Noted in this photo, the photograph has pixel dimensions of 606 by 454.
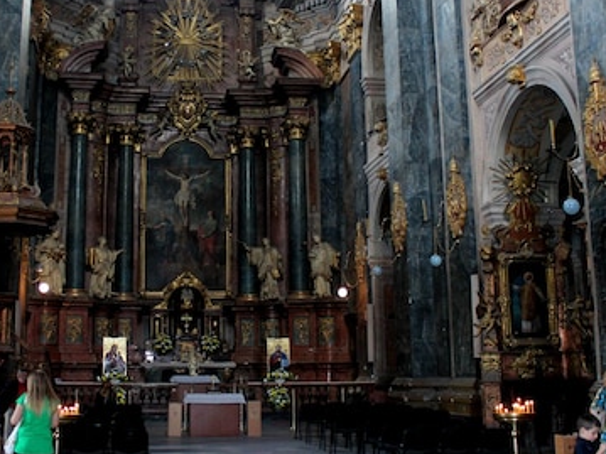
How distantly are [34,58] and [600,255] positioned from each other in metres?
15.6

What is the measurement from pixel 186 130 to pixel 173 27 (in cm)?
316

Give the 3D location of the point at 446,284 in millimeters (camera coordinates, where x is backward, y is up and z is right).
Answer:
(-16372, -1012, 2532)

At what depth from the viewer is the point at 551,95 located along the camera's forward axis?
14.2m

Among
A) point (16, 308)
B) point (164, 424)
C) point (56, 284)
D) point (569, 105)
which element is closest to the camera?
point (569, 105)

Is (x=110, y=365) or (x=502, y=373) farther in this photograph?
(x=110, y=365)

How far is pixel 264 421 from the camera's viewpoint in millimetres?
19768

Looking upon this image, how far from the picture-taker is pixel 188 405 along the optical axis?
15.8 m

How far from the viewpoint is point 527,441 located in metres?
11.2

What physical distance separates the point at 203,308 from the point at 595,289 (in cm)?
1434

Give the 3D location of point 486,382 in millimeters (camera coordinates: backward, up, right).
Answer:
(-14011, -2333, 2754)

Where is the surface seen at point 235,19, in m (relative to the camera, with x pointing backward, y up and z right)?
(-26.23, 6.12, -1.98)

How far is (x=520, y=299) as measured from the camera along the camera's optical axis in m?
14.2

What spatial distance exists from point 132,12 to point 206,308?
8755mm

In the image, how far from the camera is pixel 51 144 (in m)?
23.8

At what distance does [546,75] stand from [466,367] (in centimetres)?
509

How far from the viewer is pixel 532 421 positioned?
36.8ft

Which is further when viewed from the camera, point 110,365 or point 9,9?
point 110,365

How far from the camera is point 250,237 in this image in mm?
24463

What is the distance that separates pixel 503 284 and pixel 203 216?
40.4 ft

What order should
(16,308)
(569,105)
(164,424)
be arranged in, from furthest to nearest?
1. (164,424)
2. (16,308)
3. (569,105)

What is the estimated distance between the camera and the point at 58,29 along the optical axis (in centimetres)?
2443

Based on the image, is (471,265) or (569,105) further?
(471,265)
